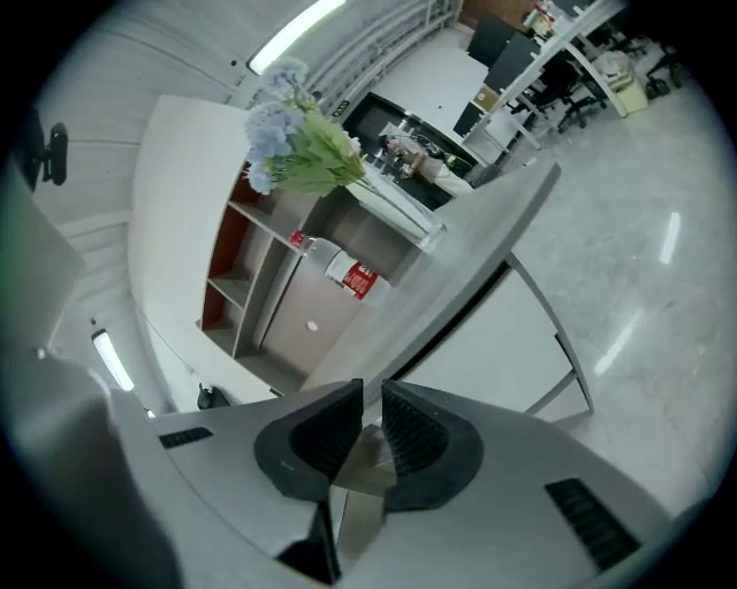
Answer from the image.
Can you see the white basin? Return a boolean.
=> False
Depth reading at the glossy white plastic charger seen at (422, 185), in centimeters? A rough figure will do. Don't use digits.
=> Glossy white plastic charger not visible.
